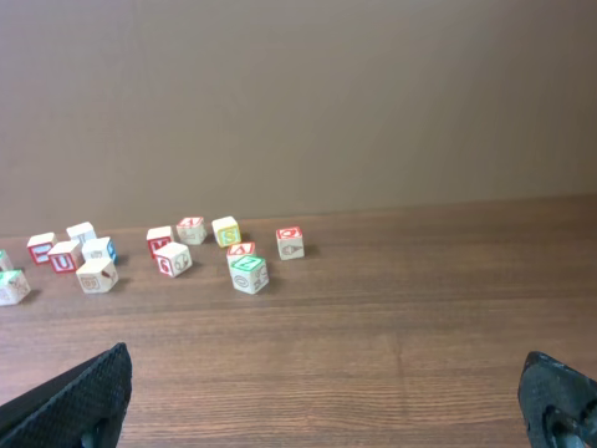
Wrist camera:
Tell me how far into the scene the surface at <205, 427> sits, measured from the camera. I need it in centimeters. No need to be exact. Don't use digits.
thirty centimetres
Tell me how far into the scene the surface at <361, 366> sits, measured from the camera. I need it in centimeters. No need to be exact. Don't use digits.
thirty-four centimetres
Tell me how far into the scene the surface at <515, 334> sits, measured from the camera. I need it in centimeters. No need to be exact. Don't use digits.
thirty-five centimetres
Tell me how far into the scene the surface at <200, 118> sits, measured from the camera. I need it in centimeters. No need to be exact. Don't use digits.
fifty-nine centimetres
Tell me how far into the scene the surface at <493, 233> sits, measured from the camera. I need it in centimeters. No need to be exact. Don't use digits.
fifty-two centimetres
